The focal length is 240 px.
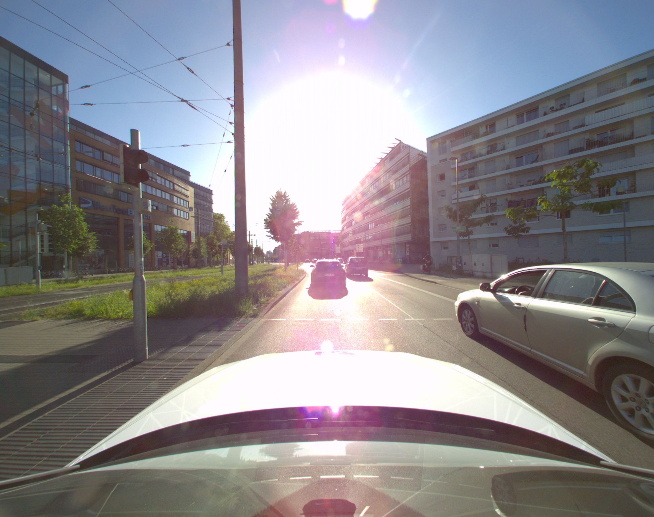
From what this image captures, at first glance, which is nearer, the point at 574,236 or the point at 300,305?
the point at 300,305

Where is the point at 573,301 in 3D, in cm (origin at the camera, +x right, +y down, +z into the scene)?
(273, 49, 276)

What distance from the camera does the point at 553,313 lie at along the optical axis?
2.89 meters

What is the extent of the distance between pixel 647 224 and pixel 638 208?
1.86 metres

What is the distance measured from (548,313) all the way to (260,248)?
247 ft

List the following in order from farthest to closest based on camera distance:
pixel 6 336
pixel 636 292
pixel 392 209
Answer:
pixel 392 209 → pixel 6 336 → pixel 636 292

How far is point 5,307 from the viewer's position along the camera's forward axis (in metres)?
9.32

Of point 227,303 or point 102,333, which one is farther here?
point 227,303

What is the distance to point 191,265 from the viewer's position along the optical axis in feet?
231

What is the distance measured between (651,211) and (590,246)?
5400 millimetres

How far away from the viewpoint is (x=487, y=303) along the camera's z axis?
13.5ft

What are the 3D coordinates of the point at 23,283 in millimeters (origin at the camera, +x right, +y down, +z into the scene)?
(-19486, 1669, 15477)

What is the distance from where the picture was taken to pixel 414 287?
12.9 m

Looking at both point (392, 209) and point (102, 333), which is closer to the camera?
point (102, 333)

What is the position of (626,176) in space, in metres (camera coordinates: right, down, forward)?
(31.88, -8.64, 26.43)

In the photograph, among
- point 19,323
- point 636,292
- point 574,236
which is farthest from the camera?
point 574,236

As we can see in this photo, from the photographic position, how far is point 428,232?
1832 inches

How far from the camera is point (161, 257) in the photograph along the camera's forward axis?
189 feet

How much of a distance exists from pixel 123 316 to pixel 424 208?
47.6 metres

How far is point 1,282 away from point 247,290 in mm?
17584

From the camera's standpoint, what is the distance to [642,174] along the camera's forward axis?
2538 cm

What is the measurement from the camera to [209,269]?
130 ft

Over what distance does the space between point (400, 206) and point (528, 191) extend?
21143mm
